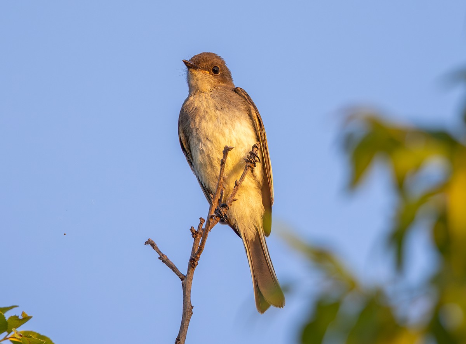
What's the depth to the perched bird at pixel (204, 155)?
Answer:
approximately 44.0 centimetres
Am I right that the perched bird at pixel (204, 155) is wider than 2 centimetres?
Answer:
yes
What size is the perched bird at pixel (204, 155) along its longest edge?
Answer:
approximately 14.7 centimetres
